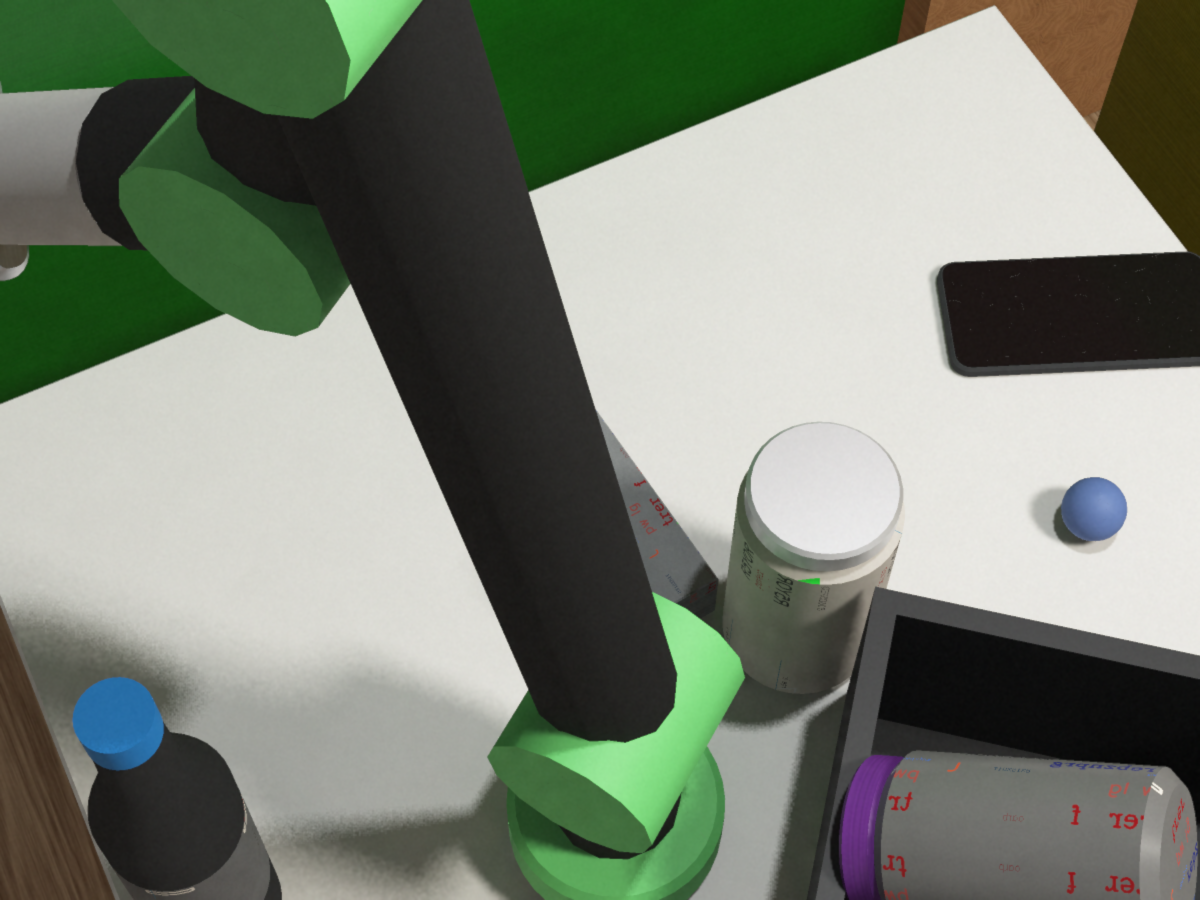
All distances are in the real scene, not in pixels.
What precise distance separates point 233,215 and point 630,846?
1.131 feet

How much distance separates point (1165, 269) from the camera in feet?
3.640

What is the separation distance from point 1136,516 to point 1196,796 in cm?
15.2

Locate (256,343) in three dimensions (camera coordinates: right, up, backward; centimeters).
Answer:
(-18.6, 5.8, -109.6)

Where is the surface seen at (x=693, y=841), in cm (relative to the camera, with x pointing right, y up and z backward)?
(4.3, -17.8, -92.2)

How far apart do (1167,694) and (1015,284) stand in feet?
0.961

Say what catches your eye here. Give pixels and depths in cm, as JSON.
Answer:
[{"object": "jar", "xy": [810, 554], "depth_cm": 86.8}, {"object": "ball", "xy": [1094, 509], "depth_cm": 101.1}]

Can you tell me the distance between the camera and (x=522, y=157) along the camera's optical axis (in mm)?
1288

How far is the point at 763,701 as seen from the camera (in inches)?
39.11

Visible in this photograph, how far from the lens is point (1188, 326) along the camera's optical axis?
1091 millimetres

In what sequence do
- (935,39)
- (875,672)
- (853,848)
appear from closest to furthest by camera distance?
1. (853,848)
2. (875,672)
3. (935,39)

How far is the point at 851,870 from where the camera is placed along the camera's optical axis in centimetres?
81.7

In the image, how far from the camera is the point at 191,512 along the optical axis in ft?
3.429

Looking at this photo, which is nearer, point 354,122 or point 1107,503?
point 354,122

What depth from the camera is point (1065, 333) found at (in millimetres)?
1089

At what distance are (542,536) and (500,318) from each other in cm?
11.1

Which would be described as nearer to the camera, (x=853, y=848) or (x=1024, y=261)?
(x=853, y=848)

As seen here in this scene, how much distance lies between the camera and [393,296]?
0.580m
